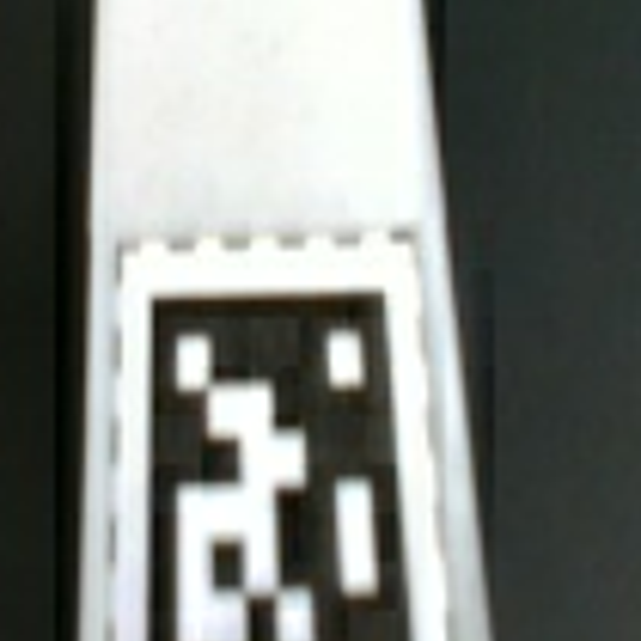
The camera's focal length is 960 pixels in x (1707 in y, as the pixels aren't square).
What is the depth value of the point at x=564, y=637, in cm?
Somewhere near 10.9 cm.

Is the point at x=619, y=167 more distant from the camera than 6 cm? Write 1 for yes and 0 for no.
1

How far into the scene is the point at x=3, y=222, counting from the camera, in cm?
The depth is 11.4 cm.

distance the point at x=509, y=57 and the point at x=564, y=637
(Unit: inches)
Close to 1.8 in.

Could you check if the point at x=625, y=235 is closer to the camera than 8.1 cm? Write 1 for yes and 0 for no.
0

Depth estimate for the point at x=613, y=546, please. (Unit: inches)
Roughly 4.5 in.

